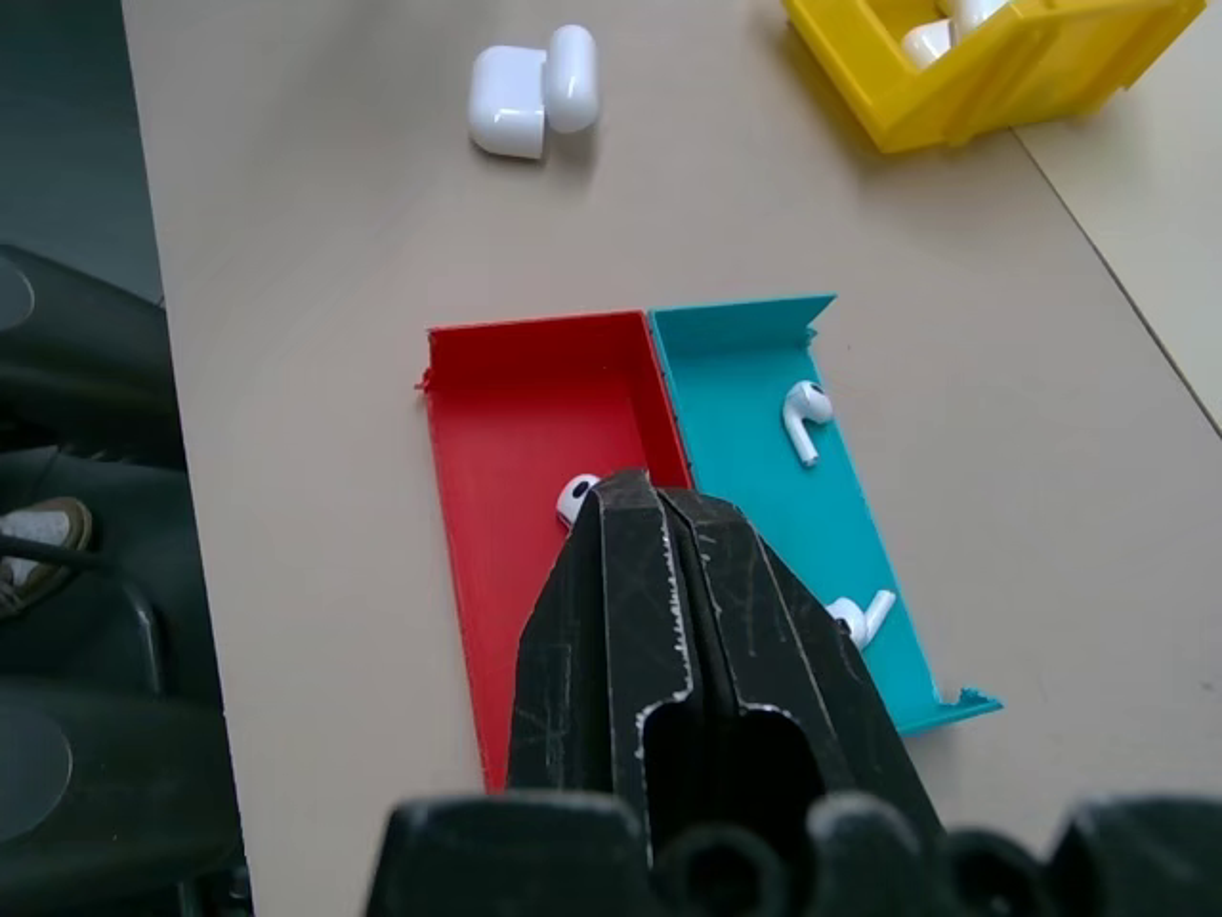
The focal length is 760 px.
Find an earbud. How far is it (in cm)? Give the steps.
Position in the image: (808, 402)
Edges: (794, 445), (816, 386)
Apparent size = √((816 - 794)² + (445 - 386)²) = 63 px
Real size ≈ 2.3 cm
Depth = focal length × real size / apparent size = 760 × 2.3 / 63 = 27.7 cm
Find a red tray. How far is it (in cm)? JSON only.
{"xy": [545, 402], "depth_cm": 26.3}
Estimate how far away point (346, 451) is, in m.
0.247
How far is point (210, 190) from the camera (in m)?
0.281
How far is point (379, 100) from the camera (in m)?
0.314
